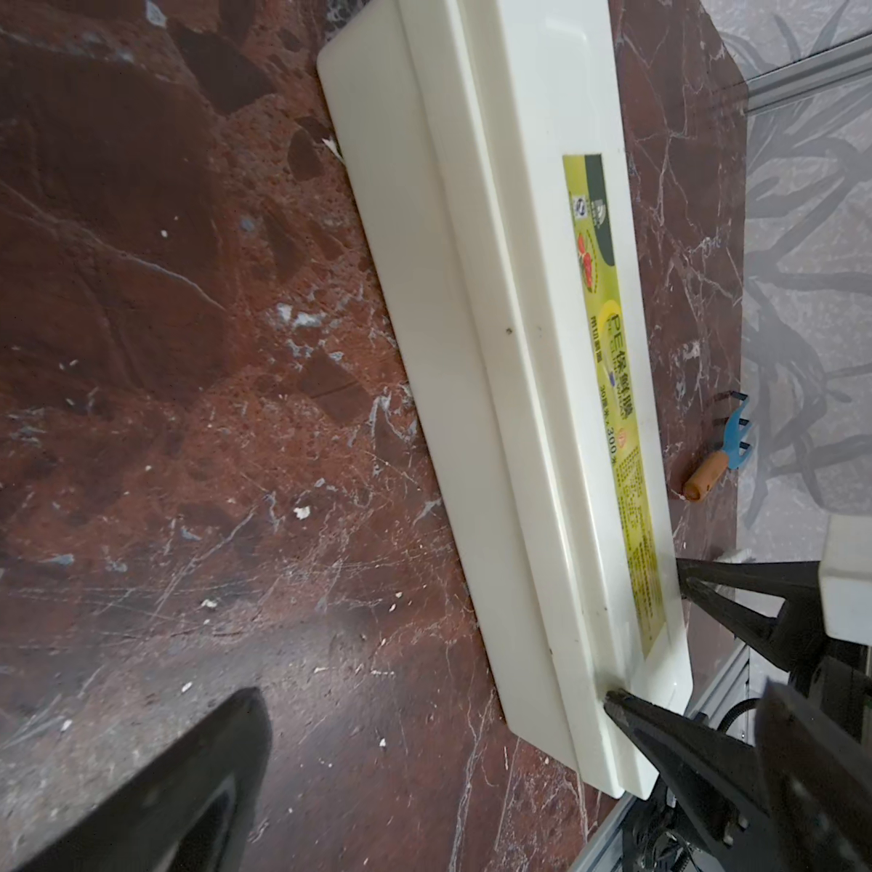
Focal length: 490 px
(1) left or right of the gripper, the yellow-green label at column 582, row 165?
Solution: Right
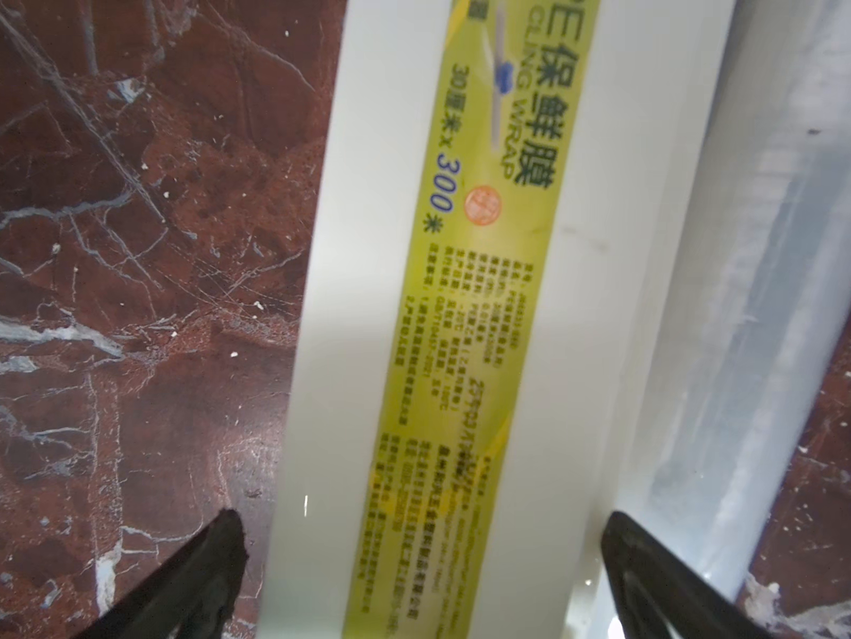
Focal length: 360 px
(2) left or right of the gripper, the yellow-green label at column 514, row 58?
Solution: Right
